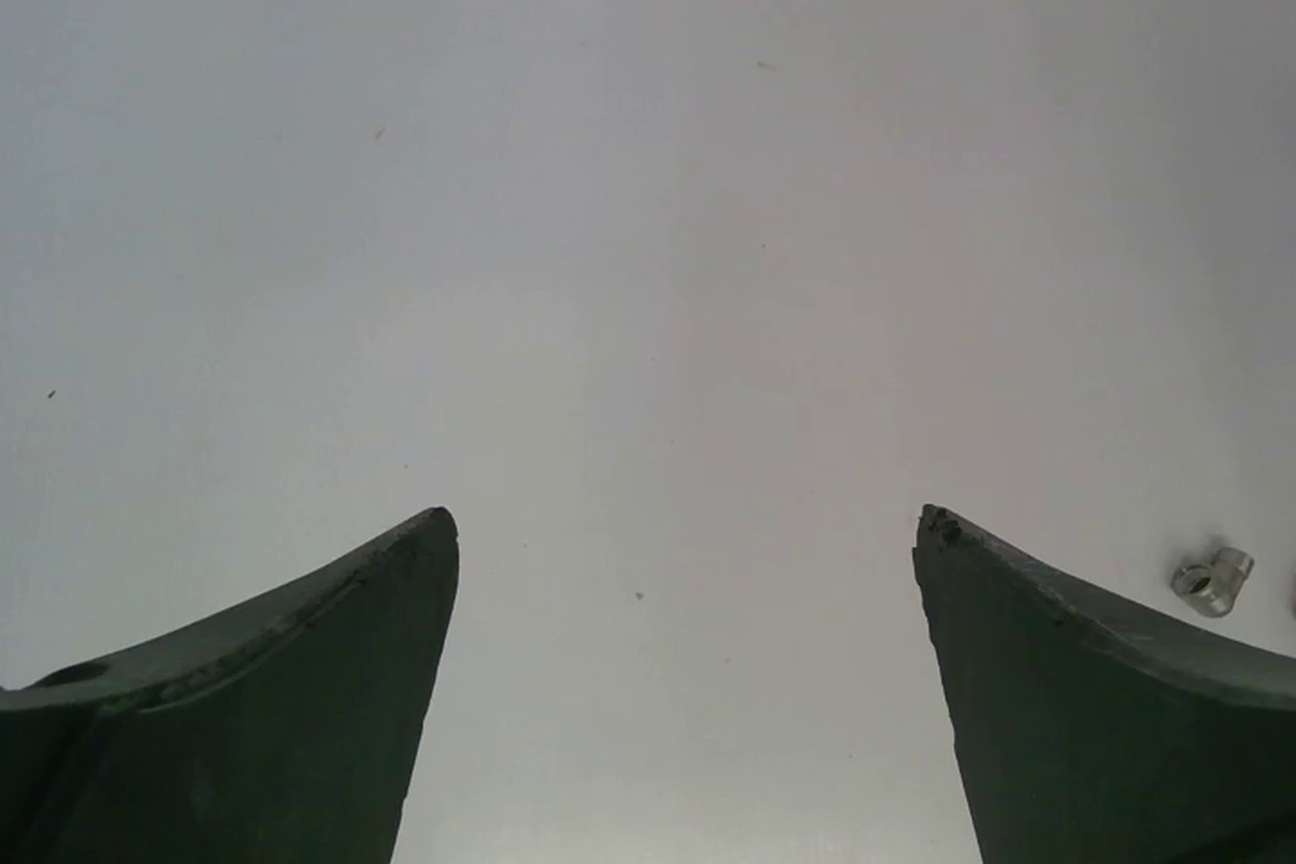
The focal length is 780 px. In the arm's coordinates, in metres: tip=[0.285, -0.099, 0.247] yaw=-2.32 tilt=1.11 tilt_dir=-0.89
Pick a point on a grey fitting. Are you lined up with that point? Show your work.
Grey fitting: at (1206, 584)
Going straight down, the gripper lands at: (564, 571)
Error right in the picture ≈ 0.376 m
Error up in the picture ≈ -0.009 m
Picture right, in the arm's axes = (cos(yaw), sin(yaw)) = (cos(-2.32), sin(-2.32)) = (-0.681, -0.732)
Picture up, in the arm's axes = (-sin(yaw), cos(yaw)) = (0.732, -0.681)
Move = error right * picture right + error up * picture up = 0.376 * (-0.681, -0.732) + (-0.009) * (0.732, -0.681) = (-0.263, -0.269) m
New position = tip + move = (0.285, -0.099) + (-0.263, -0.269) = (0.022, -0.368) m
Length of the move = sqrt((-0.263)^2 + (-0.269)^2) = 0.376 m
Lined up (within 0.02 m)? 0.376 >= 0.02, so no
